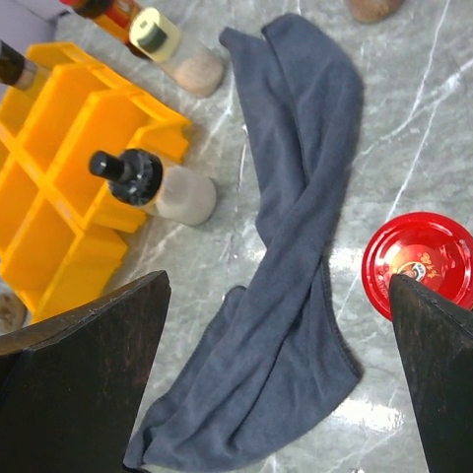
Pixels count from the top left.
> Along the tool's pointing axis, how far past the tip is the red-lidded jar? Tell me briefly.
About 4.3 cm along the axis.
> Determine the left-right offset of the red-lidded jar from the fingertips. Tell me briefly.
7.8 cm to the right.
